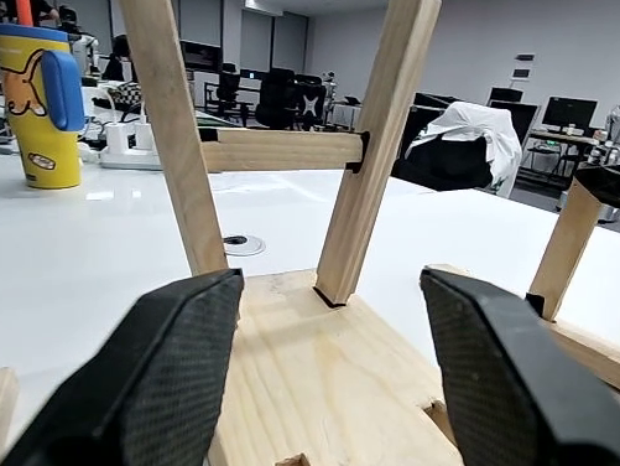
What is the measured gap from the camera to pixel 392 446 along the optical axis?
16.8cm

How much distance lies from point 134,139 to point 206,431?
79.0cm

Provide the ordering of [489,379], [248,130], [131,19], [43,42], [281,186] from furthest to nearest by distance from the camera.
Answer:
1. [281,186]
2. [43,42]
3. [248,130]
4. [131,19]
5. [489,379]

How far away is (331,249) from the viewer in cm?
28.9

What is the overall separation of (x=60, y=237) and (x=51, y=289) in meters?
0.122

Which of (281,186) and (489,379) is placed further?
(281,186)

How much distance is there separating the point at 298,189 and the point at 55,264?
1.418ft

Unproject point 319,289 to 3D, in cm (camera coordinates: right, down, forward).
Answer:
(0.8, 4.5, 29.7)

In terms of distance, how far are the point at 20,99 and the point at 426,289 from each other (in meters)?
0.630

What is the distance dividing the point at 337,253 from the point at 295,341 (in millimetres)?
77

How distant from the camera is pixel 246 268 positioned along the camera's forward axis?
37.9 cm

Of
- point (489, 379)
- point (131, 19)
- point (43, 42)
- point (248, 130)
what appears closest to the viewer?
point (489, 379)

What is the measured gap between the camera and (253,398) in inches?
7.47

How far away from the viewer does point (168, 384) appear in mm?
63

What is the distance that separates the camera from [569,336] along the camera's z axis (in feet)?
0.867

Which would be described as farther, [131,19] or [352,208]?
[352,208]

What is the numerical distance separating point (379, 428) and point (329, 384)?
0.118 feet

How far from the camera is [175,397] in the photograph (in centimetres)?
6.4

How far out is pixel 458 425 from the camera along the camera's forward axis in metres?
0.075

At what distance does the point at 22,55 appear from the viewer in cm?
51.2

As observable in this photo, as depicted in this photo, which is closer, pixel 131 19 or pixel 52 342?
pixel 131 19

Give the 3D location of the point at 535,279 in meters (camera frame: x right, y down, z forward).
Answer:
(0.180, 0.037, 0.290)

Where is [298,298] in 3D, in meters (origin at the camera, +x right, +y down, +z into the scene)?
(-0.008, 0.051, 0.289)
